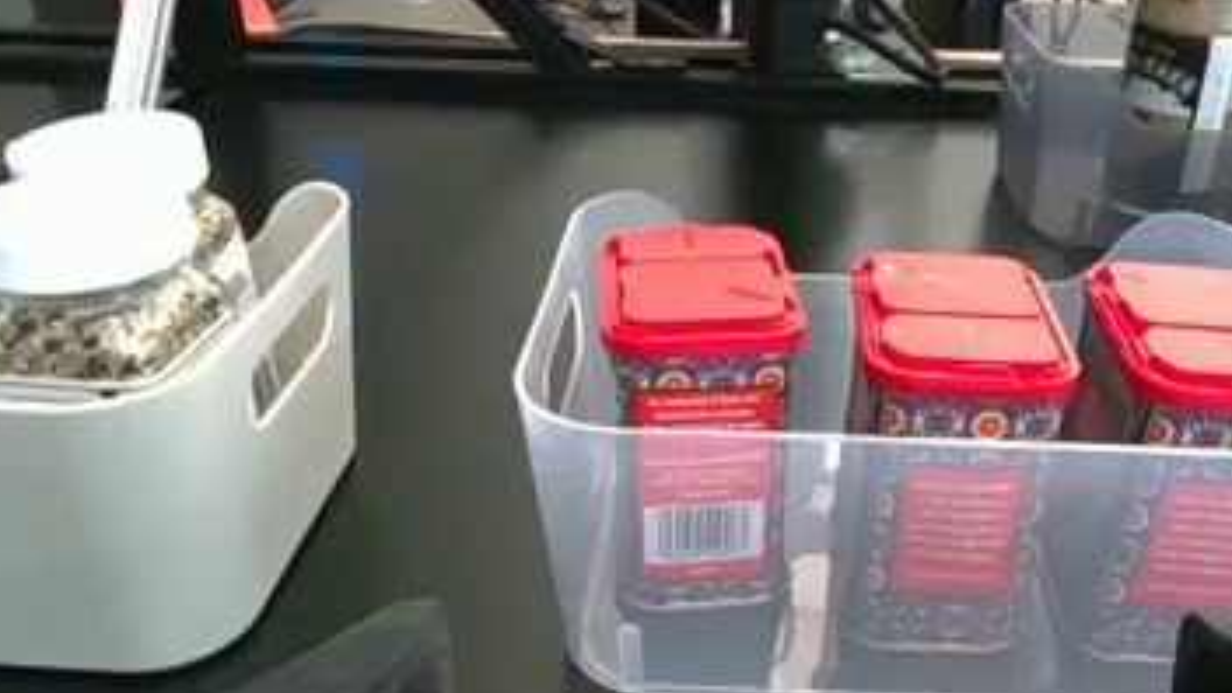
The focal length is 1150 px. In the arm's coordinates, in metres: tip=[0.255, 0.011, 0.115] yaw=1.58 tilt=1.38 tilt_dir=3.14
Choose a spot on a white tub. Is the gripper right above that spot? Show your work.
White tub: pixel (5, 544)
Going straight down, the gripper lands: below the image
Offset right in the image ≈ -0.158 m
Offset up in the image ≈ 0.110 m
Image right, in the arm's axes = (cos(yaw), sin(yaw)) = (cos(1.58), sin(1.58)) = (-0.009, 1.000)
Image up, in the arm's axes = (-sin(yaw), cos(yaw)) = (-1.000, -0.009)
Move = offset right × image right + offset up × image up = -0.158 × (-0.009, 1.000) + 0.110 × (-1.000, -0.009) = (-0.109, -0.159) m
New position = tip + move = (0.255, 0.011) + (-0.109, -0.159) = (0.146, -0.148) m
Distance to move = √((-0.109)² + (-0.159)²) = 0.193 m
Lined up (within 0.02 m)? 0.193 ≥ 0.02, so no
